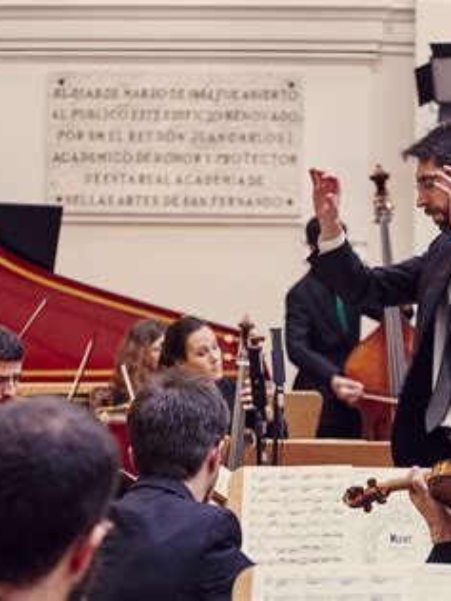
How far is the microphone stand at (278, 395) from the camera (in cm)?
503.9
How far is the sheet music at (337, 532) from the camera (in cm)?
350.6
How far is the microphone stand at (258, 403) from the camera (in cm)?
501.8
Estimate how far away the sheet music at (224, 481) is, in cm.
392.4
